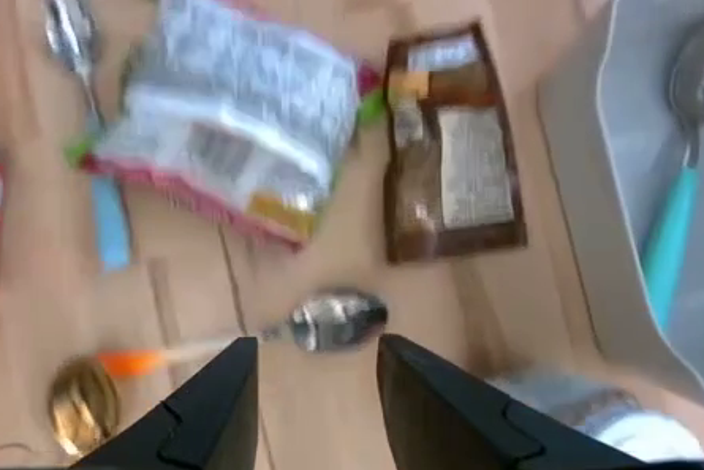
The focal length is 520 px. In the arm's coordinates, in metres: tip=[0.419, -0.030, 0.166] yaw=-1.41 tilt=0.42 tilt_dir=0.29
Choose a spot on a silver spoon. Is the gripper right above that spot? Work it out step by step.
Silver spoon: pixel (328, 325)
Spot straight below the gripper: (317, 331)
Gap right in the image ≈ 0.006 m
Gap up in the image ≈ 0.003 m
Image right, in the arm's axes = (cos(yaw), sin(yaw)) = (cos(-1.41), sin(-1.41)) = (0.160, -0.987)
Image up, in the arm's axes = (-sin(yaw), cos(yaw)) = (0.987, 0.160)
Move = gap right · image right + gap up · image up = 0.006 · (0.160, -0.987) + 0.003 · (0.987, 0.160) = (0.004, -0.005) m
Target = tip + move = (0.419, -0.030) + (0.004, -0.005) = (0.423, -0.035) m
Distance to move = √(0.004² + (-0.005)²) = 0.006 m
Lined up (within 0.02 m)? 0.006 < 0.02, so yes
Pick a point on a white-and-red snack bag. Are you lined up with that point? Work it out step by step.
White-and-red snack bag: pixel (227, 113)
Spot straight below the gripper: (317, 331)
Gap right in the image ≈ -0.041 m
Gap up in the image ≈ 0.099 m
Image right, in the arm's axes = (cos(yaw), sin(yaw)) = (cos(-1.41), sin(-1.41)) = (0.160, -0.987)
Image up, in the arm's axes = (-sin(yaw), cos(yaw)) = (0.987, 0.160)
Move = gap right · image right + gap up · image up = -0.041 · (0.160, -0.987) + 0.099 · (0.987, 0.160) = (0.091, 0.056) m
Target = tip + move = (0.419, -0.030) + (0.091, 0.056) = (0.510, 0.026) m
Distance to move = √(0.091² + 0.056²) = 0.107 m
Lined up (within 0.02 m)? 0.107 ≥ 0.02, so no
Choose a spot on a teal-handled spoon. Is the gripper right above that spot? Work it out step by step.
Teal-handled spoon: pixel (684, 154)
Spot straight below the gripper: (317, 331)
Gap right in the image ≈ 0.203 m
Gap up in the image ≈ 0.097 m
Image right, in the arm's axes = (cos(yaw), sin(yaw)) = (cos(-1.41), sin(-1.41)) = (0.160, -0.987)
Image up, in the arm's axes = (-sin(yaw), cos(yaw)) = (0.987, 0.160)
Move = gap right · image right + gap up · image up = 0.203 · (0.160, -0.987) + 0.097 · (0.987, 0.160) = (0.128, -0.185) m
Target = tip + move = (0.419, -0.030) + (0.128, -0.185) = (0.547, -0.215) m
Distance to move = √(0.128² + (-0.185)²) = 0.225 m
Lined up (within 0.02 m)? 0.225 ≥ 0.02, so no
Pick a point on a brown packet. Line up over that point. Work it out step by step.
Brown packet: pixel (453, 146)
Spot straight below the gripper: (317, 331)
Gap right in the image ≈ 0.072 m
Gap up in the image ≈ 0.098 m
Image right, in the arm's axes = (cos(yaw), sin(yaw)) = (cos(-1.41), sin(-1.41)) = (0.160, -0.987)
Image up, in the arm's axes = (-sin(yaw), cos(yaw)) = (0.987, 0.160)
Move = gap right · image right + gap up · image up = 0.072 · (0.160, -0.987) + 0.098 · (0.987, 0.160) = (0.108, -0.055) m
Target = tip + move = (0.419, -0.030) + (0.108, -0.055) = (0.527, -0.085) m
Distance to move = √(0.108² + (-0.055)²) = 0.121 m
Already lined up (within 0.02 m)? 0.121 ≥ 0.02, so no
